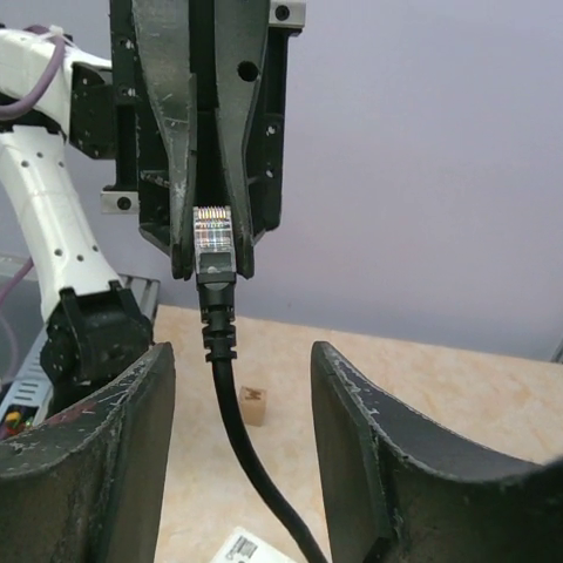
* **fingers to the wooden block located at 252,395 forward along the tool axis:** 7.6 inches
